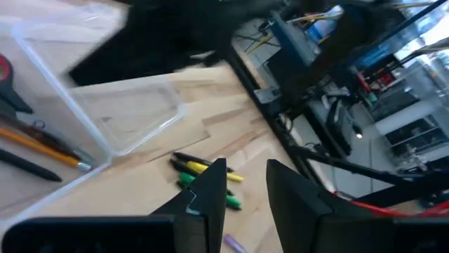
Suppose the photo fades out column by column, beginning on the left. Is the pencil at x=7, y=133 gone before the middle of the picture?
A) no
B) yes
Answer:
B
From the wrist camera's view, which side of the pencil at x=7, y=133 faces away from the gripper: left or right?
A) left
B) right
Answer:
A
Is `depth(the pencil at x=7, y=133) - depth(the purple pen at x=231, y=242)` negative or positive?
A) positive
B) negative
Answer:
B
